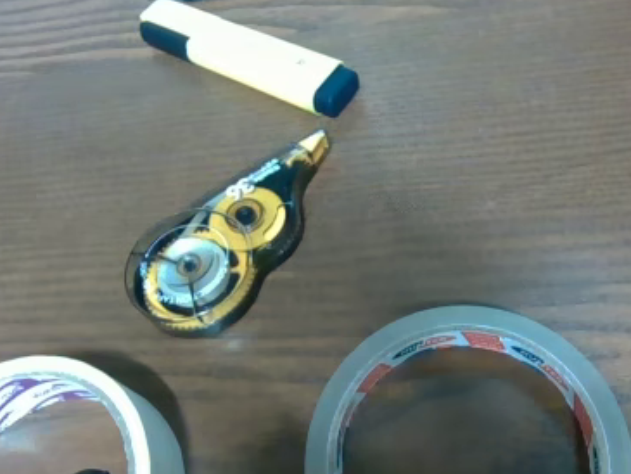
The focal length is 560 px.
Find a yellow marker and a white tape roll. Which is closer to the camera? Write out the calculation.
Yellow marker: pixel (296, 75), depth ≈ 24.1 cm
White tape roll: pixel (446, 327), depth ≈ 18.1 cm
Depths: 18.1 < 24.1
Closer to the camera: white tape roll
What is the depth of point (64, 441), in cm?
19.1
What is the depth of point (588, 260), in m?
0.198
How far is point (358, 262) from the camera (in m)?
0.209
